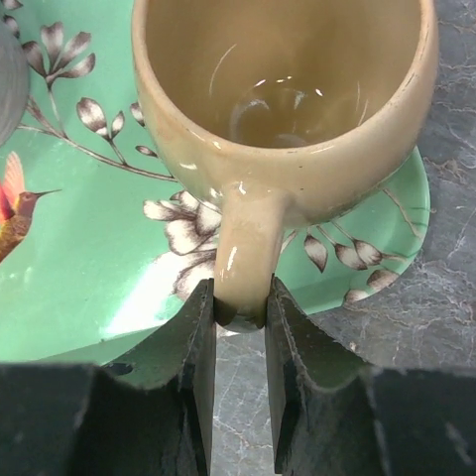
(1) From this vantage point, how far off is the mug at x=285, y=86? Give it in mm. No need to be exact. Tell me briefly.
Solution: About 175 mm.
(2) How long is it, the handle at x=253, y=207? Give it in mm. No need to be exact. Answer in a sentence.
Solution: That's around 44 mm.
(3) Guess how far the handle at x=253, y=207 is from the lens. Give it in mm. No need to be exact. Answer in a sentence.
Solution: I'd estimate 122 mm.
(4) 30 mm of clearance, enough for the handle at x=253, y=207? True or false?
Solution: true
